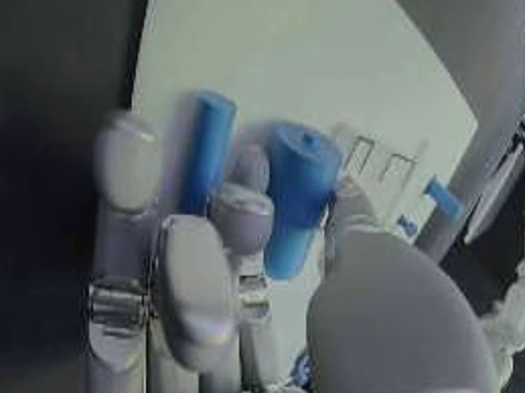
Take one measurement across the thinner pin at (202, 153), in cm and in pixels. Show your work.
True size ≈ 1.4 cm
Endpoints: (187, 150), (225, 159)
Size in the image = √((225 - 187)² + (159 - 150)²) = 39 px
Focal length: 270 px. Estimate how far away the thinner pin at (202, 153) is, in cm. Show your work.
Distance from the camera = focal length · true size / size in the image = 270 · 1.4 / 39 = 9.7 cm
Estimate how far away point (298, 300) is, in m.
0.234
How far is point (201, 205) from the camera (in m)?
0.101
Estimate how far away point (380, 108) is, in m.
0.160
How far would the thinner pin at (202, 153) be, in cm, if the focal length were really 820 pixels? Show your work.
Distance from the camera = focal length · true size / size in the image = 820 · 1.4 / 39 = 29.4 cm
